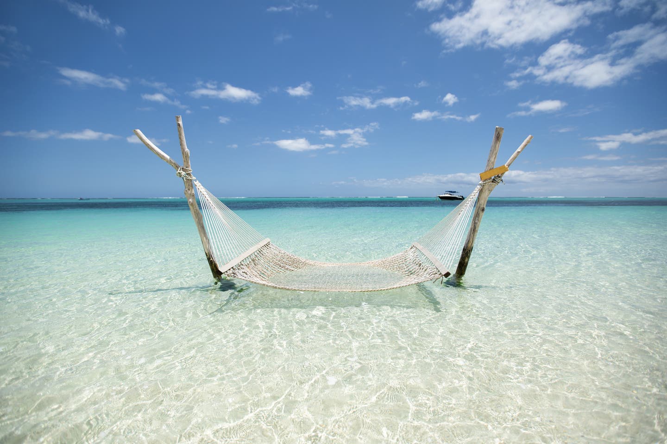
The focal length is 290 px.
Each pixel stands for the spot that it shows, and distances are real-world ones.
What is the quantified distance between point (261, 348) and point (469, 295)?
3.11 m

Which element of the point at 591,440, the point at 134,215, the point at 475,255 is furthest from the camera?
the point at 134,215

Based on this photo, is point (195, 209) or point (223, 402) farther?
point (195, 209)

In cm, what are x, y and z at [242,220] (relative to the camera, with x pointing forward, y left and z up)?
(475, 150, 2)

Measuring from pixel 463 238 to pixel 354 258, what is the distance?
15.9 ft

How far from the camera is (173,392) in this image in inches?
89.1

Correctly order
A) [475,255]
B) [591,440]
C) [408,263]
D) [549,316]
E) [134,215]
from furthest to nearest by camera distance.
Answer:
[134,215]
[475,255]
[408,263]
[549,316]
[591,440]

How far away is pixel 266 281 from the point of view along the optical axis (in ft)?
12.8

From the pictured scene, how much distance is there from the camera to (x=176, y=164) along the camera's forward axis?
398 centimetres

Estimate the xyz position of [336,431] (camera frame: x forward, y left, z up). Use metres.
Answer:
(1.94, -0.02, -1.41)

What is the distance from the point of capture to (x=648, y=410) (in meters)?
2.04

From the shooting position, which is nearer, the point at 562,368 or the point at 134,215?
the point at 562,368

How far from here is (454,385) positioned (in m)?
2.33

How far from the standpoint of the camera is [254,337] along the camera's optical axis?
3.11 m

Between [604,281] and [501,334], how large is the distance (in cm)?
320

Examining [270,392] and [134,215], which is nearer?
[270,392]

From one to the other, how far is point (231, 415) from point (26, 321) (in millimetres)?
3205

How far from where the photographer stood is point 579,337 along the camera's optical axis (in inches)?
119

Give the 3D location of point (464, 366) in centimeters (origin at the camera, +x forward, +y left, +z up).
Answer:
(256, -116, -128)

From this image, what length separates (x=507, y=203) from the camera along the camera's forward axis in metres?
46.2

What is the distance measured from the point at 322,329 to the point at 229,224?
2362 mm

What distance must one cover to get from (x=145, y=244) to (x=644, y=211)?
112ft

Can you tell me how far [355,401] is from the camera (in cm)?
218
